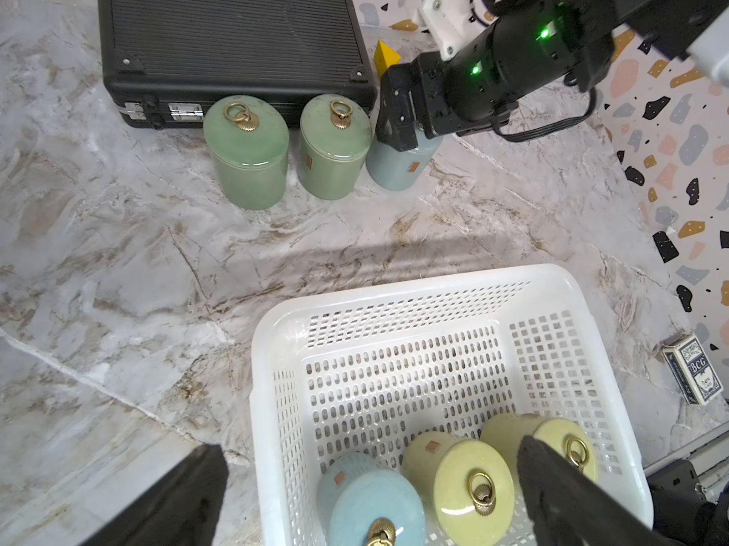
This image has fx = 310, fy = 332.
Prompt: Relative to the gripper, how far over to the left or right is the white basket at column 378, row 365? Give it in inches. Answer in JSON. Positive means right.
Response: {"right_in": 0.3}

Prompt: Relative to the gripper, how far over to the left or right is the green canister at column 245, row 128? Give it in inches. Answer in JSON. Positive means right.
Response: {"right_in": -4.7}

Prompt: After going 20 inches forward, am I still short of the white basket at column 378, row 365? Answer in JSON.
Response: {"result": false}

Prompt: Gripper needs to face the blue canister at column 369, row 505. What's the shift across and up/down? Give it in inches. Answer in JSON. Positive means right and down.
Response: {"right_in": -0.1, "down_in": 6.3}

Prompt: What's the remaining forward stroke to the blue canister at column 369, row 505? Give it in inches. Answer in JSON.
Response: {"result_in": 3.0}

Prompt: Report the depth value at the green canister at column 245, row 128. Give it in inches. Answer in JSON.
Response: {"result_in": 11.4}

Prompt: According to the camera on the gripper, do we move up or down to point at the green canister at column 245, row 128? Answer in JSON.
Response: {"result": "up"}

